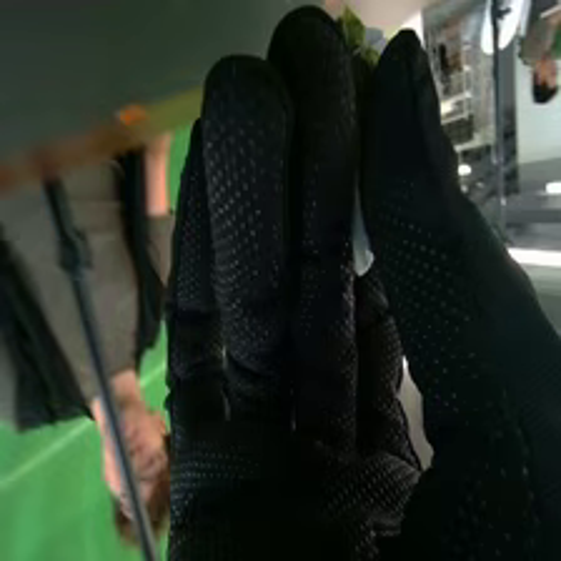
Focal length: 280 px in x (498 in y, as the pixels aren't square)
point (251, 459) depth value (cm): 7.5
